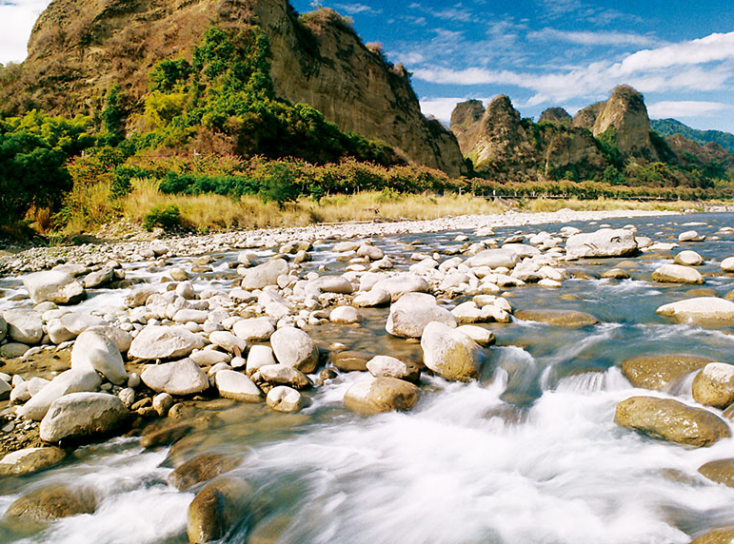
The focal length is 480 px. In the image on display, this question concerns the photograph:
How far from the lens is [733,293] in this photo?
701 centimetres

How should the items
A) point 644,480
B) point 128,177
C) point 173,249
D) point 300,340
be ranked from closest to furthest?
point 644,480, point 300,340, point 173,249, point 128,177

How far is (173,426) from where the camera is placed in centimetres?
393

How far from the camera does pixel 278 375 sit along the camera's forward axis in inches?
183

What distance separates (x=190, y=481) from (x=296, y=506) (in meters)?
0.72

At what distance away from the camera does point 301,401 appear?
433cm

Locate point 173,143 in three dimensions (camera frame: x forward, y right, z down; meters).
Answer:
(29.78, -12.01, -8.06)

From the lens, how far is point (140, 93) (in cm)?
3513

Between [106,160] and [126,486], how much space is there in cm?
2828

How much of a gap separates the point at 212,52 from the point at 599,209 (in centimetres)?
3166

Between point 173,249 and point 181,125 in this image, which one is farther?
point 181,125

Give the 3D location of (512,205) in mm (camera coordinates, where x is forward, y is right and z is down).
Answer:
(33993, 10436, -4771)

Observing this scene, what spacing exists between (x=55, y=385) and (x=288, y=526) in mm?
2395

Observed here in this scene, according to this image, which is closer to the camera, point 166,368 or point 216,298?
point 166,368

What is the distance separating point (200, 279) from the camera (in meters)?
9.40

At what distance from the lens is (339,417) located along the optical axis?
4.13 metres

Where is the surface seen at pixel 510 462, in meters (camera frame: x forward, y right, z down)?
(3.56, 1.06, 1.40)

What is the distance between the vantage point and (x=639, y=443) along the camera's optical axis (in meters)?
3.60

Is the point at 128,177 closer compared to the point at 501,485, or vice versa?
the point at 501,485

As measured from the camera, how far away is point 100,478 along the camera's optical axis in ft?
10.8

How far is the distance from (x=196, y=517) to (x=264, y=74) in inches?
1372

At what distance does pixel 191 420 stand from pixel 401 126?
48.7m

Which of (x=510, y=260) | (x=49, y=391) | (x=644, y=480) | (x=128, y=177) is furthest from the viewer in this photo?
(x=128, y=177)
